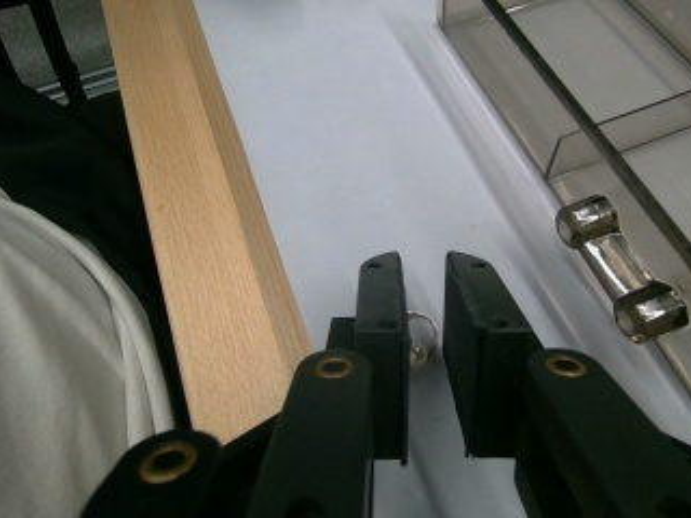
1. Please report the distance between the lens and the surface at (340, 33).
Around 6.8 inches
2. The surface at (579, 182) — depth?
Around 5.1 inches
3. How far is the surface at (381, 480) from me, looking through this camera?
Around 4.0 inches
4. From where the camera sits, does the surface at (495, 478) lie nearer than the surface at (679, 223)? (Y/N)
Y
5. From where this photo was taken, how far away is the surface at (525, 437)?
Around 2.6 inches
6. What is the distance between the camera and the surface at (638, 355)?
Around 4.2 inches
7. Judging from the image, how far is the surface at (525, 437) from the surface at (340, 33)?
Around 6.1 inches
